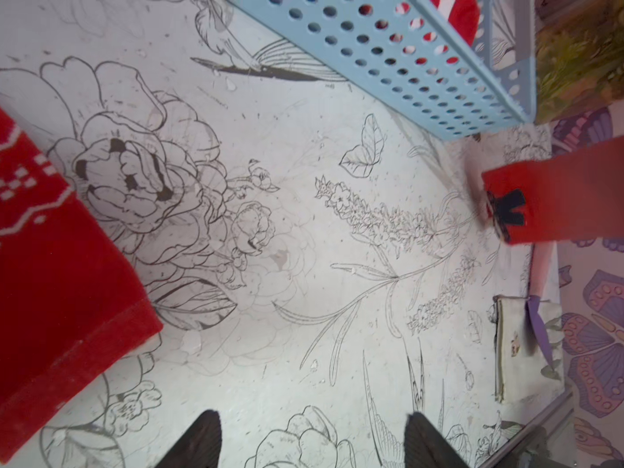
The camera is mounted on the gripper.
1. How far must the end effector move forward until its tips are level with the blue basket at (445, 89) (inches)? Just the number.
8.1
2. What lateral offset separates the blue basket from the gripper's fingertips (inches)? Just the number. Count left as positive.
-4.1
